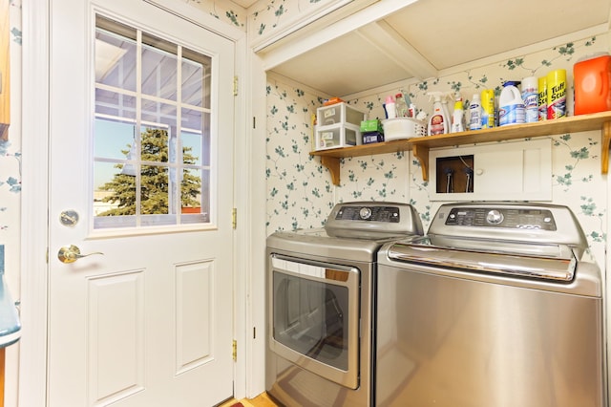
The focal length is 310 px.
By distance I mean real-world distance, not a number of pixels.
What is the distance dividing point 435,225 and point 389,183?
21.7 inches

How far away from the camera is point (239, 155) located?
1.68 m

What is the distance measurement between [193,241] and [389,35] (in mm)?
1365

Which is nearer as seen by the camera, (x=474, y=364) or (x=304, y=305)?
(x=474, y=364)

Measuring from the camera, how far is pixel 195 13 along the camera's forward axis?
4.98 ft

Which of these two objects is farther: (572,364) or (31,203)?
(31,203)

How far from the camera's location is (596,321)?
840 mm

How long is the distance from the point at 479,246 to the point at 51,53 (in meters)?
1.76

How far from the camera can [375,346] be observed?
1.29 meters

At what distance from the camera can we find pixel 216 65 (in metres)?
1.61

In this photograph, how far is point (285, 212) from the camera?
6.31 feet

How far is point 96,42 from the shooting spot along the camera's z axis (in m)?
1.25

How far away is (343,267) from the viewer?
4.44 ft

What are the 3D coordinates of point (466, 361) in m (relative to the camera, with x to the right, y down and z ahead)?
(0.55, 0.54, 1.04)

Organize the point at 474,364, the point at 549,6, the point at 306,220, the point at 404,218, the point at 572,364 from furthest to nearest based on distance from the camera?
the point at 306,220 → the point at 404,218 → the point at 549,6 → the point at 474,364 → the point at 572,364

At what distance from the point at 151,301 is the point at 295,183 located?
1040mm

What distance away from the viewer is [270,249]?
173 centimetres

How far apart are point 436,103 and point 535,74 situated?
47 centimetres

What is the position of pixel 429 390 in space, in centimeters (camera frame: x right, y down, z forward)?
(45, 69, 112)

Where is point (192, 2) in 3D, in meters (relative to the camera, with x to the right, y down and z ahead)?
(-0.56, -1.00, 1.52)

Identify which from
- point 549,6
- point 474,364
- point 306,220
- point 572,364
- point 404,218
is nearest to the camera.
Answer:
point 572,364

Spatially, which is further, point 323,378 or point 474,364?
point 323,378

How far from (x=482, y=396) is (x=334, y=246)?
743 mm
